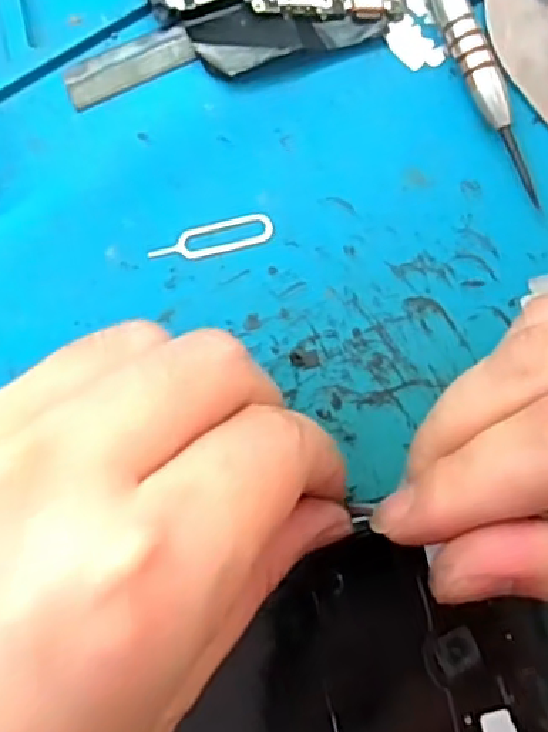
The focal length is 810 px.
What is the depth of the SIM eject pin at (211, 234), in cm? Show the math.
Opposite edges: (147, 255), (274, 226)
Physical size ~ 3.4 cm
Size in pixels = sqrt((274 - 147)**2 + (255 - 226)**2) = 130 px
Depth = focal length * physical size / size in pixels = 810 * 3.4 / 130 = 21.2 cm
